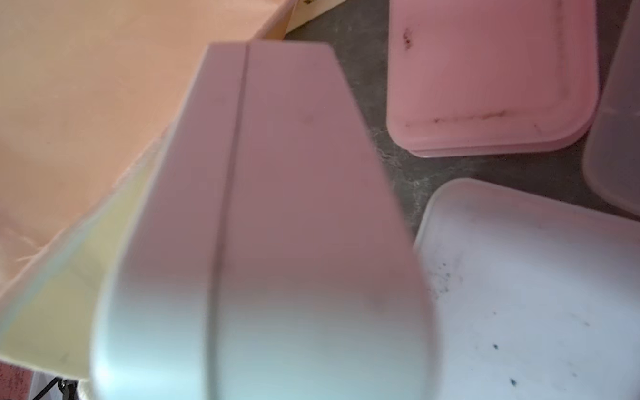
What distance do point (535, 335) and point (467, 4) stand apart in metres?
0.152

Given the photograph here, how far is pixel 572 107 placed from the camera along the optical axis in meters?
0.158

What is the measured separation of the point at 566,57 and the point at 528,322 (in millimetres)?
109

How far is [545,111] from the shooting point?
162 millimetres

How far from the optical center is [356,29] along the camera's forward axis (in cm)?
25.1

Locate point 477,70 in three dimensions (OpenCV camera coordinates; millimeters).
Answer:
(78, -63, 177)

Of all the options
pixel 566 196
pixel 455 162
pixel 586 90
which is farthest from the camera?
pixel 455 162

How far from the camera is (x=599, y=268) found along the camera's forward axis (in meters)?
0.148

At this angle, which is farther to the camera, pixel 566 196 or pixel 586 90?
pixel 566 196

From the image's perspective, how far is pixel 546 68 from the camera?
6.38 inches

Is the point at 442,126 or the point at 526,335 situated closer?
the point at 526,335

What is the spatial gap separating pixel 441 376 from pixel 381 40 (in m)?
0.199

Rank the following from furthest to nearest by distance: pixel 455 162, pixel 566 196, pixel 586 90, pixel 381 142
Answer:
pixel 381 142 → pixel 455 162 → pixel 566 196 → pixel 586 90

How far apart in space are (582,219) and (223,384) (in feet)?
0.534

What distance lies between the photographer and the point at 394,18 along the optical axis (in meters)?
0.203

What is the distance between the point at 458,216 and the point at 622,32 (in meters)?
0.100

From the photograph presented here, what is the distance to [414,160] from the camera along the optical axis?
22.1 cm

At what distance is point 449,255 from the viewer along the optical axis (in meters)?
0.176

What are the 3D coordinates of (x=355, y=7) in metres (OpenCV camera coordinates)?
(0.026, -0.143, 0.253)

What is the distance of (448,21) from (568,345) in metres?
0.151

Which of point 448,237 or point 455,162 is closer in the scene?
point 448,237

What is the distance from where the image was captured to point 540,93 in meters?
0.163

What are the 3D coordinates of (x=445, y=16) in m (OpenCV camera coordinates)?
(0.068, -0.096, 0.187)
